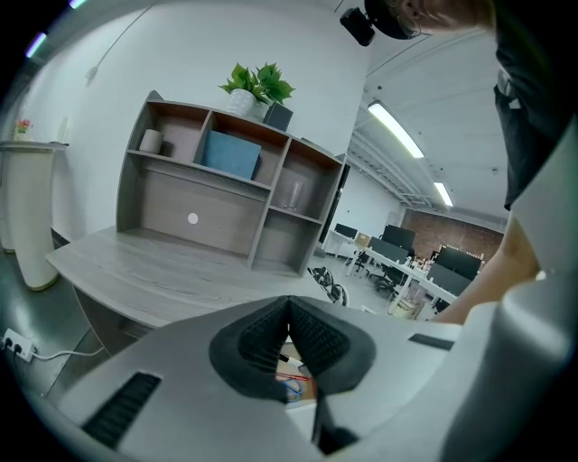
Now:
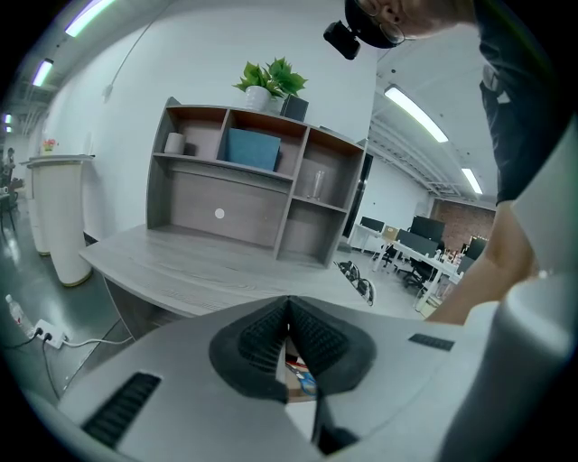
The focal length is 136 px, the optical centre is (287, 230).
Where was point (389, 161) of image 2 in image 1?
[365, 172]
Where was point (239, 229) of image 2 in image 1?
[213, 236]
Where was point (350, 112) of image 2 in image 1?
[333, 125]
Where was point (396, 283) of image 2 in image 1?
[368, 287]
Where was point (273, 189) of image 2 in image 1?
[250, 196]
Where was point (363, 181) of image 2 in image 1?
[339, 189]
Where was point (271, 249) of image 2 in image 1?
[245, 258]
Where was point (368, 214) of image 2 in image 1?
[343, 221]
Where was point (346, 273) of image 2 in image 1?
[320, 279]
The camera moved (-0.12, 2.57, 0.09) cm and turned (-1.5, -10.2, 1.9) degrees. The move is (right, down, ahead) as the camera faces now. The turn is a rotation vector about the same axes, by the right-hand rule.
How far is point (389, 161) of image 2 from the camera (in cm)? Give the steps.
In image 1: (365, 172)
Lens distortion: too large to triangulate
Depth by eye: about 289.8 cm
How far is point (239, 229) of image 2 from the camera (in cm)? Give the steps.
In image 1: (213, 236)
Lens distortion: small
With the camera's turn undone = (213, 236) rotated by (1.5, 10.2, -1.9) degrees = (242, 234)
Shift in y = 234 - 229 = 5 px, too small to triangulate
Depth by eye: about 65.1 cm
